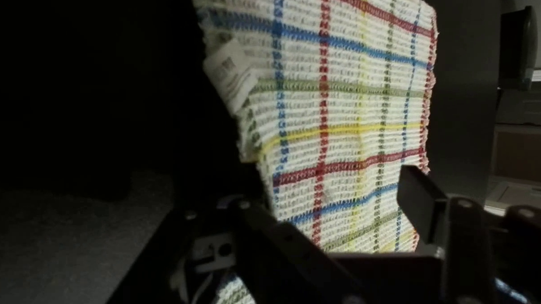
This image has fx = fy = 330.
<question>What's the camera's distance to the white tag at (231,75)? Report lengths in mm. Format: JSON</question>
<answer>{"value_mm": 150}</answer>
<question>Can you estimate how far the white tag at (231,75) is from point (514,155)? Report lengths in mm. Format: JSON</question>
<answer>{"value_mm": 3216}</answer>
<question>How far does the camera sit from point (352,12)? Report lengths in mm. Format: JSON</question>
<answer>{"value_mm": 218}</answer>
